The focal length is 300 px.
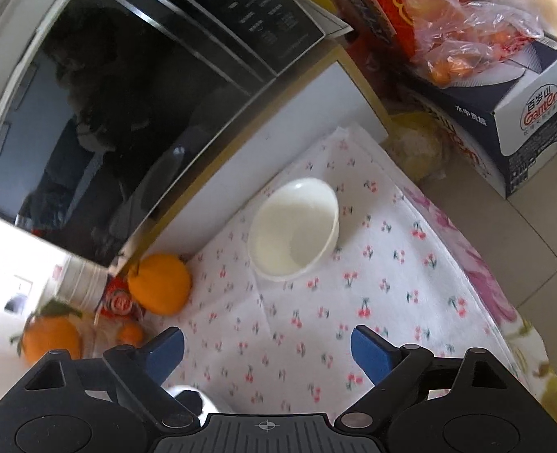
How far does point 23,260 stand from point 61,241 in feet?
0.619

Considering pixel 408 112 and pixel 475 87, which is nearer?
pixel 475 87

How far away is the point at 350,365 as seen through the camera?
0.251 metres

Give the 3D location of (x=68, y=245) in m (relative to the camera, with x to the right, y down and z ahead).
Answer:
(-0.307, 0.021, 0.371)

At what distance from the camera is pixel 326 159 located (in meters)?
0.388

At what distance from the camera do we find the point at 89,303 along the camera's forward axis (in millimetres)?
421

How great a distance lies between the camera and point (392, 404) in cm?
5.8

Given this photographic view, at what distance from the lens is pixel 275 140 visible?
424mm

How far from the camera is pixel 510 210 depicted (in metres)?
0.475

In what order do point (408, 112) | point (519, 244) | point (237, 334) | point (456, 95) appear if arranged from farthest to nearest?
1. point (408, 112)
2. point (519, 244)
3. point (456, 95)
4. point (237, 334)

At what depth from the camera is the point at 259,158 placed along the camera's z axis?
1.434ft

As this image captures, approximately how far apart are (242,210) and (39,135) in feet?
1.027

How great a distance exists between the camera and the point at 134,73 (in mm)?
275

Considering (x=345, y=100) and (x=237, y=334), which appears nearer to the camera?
(x=237, y=334)

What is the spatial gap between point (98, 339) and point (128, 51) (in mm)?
396

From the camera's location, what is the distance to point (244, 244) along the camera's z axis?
1.387 ft

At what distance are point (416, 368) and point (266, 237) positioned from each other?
29.1cm

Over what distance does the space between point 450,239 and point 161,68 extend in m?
0.336

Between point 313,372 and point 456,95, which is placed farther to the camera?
point 456,95

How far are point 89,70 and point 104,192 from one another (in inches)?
6.29

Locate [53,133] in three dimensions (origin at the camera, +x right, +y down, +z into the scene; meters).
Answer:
(-0.259, -0.117, 0.274)

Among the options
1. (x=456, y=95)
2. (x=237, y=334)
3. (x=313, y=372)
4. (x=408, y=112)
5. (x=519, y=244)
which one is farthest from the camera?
(x=408, y=112)

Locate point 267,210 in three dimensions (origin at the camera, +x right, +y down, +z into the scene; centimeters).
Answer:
(-1.3, -1.9, 36.1)
